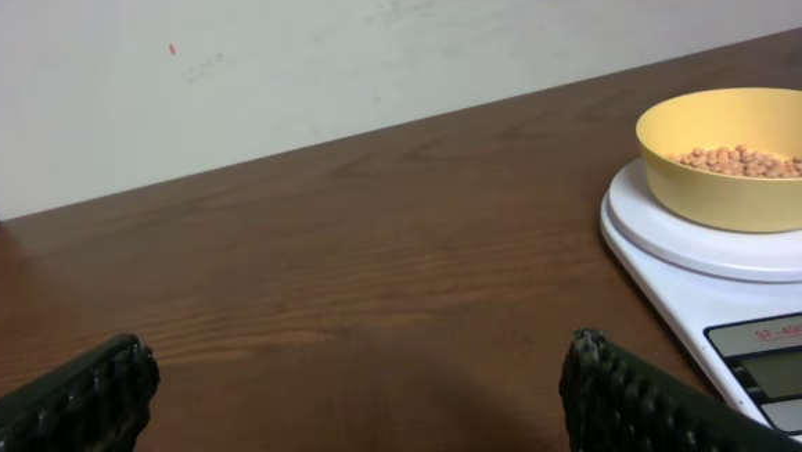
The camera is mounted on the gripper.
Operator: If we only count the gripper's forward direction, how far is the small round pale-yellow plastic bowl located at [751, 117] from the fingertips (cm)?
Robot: Roughly 23.0 cm
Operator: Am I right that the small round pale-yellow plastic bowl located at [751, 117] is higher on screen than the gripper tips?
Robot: Yes
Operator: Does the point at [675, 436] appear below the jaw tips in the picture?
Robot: Yes
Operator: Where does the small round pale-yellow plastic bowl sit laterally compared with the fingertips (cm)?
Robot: Right 26.8 cm
